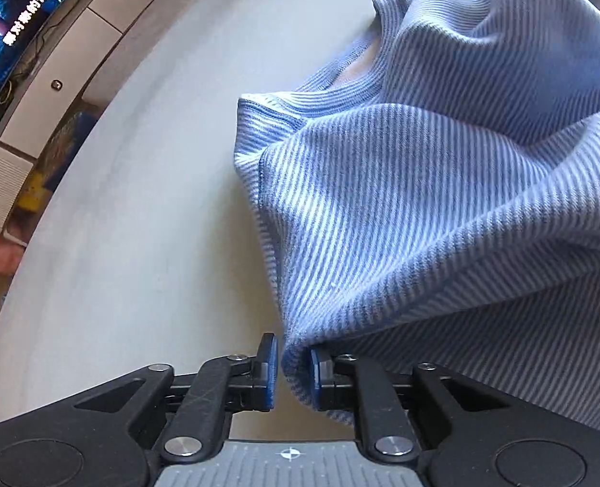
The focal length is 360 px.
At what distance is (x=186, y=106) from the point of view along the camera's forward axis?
318 mm

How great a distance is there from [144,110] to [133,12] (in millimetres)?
1184

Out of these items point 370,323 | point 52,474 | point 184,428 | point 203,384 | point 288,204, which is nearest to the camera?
point 52,474

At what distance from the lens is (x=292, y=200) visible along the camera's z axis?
158mm

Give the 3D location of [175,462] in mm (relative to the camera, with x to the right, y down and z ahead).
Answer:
(-22, 39, 53)

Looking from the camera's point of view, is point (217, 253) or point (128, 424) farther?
point (217, 253)

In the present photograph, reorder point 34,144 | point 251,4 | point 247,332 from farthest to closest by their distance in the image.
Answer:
point 34,144
point 251,4
point 247,332

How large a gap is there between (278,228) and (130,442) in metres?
0.112

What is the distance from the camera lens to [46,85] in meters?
1.053

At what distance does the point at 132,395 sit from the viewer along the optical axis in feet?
0.255

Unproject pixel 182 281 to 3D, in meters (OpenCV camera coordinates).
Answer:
(-0.085, 0.027, 0.249)

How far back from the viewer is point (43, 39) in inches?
43.23

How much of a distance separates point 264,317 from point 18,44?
68.71 inches

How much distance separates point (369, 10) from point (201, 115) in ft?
0.571

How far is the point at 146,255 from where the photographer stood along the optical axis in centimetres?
27.9

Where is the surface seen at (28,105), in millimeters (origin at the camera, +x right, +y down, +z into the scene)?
(-1071, -570, 1048)

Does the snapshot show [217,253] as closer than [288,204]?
No

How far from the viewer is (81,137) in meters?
0.957

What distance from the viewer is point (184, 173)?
0.285m

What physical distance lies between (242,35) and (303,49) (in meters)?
0.094

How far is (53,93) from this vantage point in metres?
1.087

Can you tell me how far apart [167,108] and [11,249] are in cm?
158.8

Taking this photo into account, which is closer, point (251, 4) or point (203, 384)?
point (203, 384)
